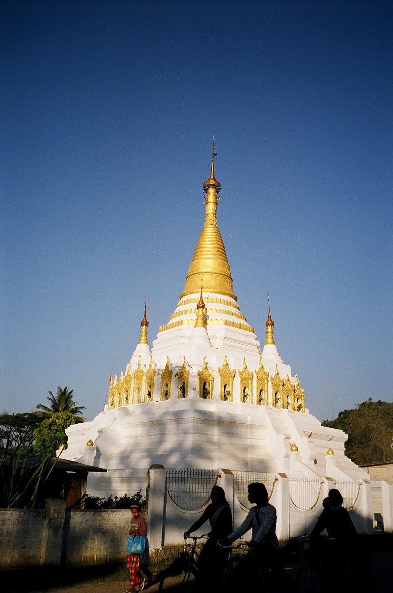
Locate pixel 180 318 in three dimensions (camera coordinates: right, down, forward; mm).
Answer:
(-1074, 1427, 35500)

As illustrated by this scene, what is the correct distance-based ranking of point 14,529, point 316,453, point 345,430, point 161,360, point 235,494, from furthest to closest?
point 345,430
point 161,360
point 316,453
point 235,494
point 14,529

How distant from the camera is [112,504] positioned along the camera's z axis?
47.5 feet

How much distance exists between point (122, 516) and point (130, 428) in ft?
53.1

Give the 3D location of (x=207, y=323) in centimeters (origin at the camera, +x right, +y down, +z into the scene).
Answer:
(70, 169, 3434)

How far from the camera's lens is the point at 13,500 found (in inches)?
476

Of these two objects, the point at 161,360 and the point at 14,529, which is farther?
the point at 161,360

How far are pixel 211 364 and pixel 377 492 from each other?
1108 cm

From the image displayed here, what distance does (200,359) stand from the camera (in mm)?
30203

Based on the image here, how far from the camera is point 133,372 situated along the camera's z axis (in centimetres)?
3312

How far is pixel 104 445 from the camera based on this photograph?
91.5 feet

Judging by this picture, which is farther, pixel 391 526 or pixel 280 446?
pixel 280 446

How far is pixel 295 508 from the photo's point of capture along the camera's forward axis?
653 inches

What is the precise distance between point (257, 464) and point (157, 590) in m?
16.5

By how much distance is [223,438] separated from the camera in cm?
2617

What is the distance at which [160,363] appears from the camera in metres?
33.1

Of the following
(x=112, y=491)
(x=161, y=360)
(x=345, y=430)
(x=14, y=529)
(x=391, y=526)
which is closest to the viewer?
(x=14, y=529)

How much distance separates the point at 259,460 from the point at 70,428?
42.8ft

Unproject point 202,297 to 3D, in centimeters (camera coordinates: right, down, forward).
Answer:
(36, 5, 3428)

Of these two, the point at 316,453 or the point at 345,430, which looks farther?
the point at 345,430

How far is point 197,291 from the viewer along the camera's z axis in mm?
37125

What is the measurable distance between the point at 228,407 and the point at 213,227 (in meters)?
16.3

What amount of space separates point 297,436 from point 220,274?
13572mm
